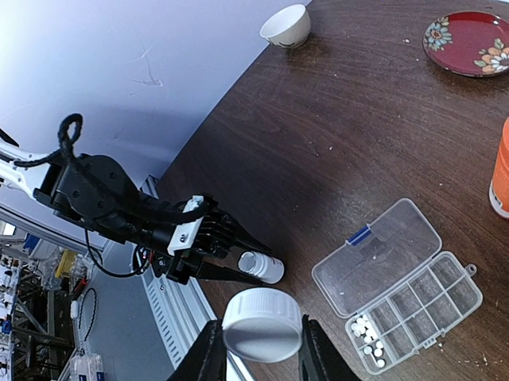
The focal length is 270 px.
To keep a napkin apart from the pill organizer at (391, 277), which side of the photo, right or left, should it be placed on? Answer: left
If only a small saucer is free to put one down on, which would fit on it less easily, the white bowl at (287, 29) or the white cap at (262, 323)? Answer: the white bowl
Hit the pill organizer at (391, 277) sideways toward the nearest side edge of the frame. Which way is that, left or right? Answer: right
